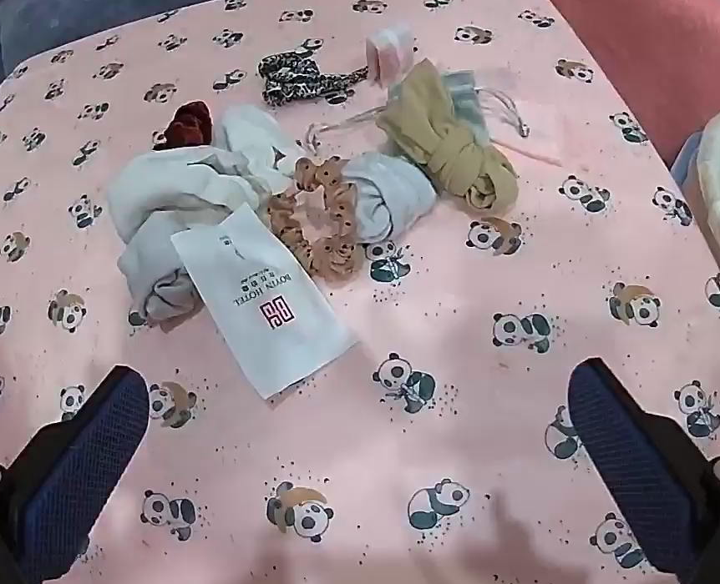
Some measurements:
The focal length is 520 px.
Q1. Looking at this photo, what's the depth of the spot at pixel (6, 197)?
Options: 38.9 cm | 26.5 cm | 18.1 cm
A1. 38.9 cm

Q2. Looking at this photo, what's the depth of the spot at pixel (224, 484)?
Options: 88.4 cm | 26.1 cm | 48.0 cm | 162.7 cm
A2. 26.1 cm

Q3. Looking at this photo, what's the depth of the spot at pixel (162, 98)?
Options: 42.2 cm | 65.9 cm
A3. 42.2 cm

